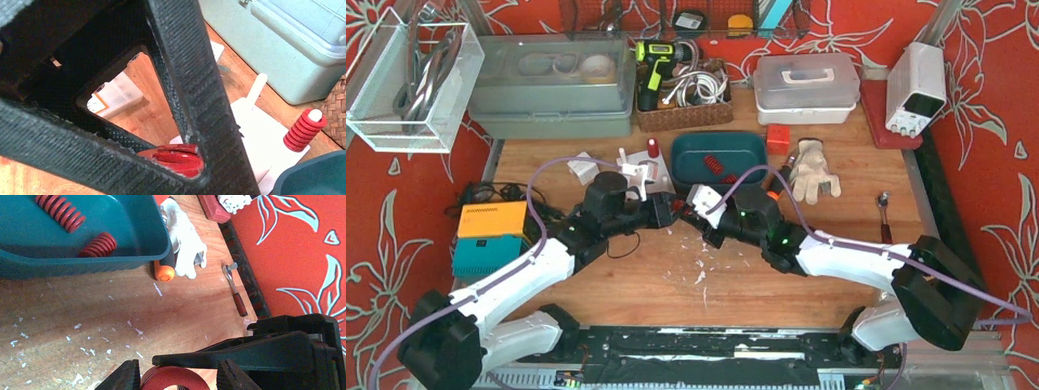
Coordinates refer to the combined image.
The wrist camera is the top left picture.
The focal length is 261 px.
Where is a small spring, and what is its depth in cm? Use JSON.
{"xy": [302, 131], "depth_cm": 31.8}
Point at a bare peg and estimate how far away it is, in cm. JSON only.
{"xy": [257, 88], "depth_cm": 34.8}
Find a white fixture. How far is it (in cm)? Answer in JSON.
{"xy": [260, 137], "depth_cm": 34.7}
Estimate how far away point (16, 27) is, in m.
0.045
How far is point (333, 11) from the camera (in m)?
0.339
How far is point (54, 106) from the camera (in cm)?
9.8
